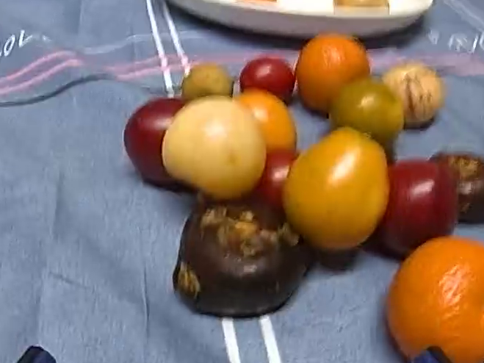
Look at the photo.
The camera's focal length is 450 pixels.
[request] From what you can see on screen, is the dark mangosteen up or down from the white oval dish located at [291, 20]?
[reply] down
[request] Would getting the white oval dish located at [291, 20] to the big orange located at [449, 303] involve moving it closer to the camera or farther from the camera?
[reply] closer
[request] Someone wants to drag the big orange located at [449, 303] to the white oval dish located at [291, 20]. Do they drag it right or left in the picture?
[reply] left
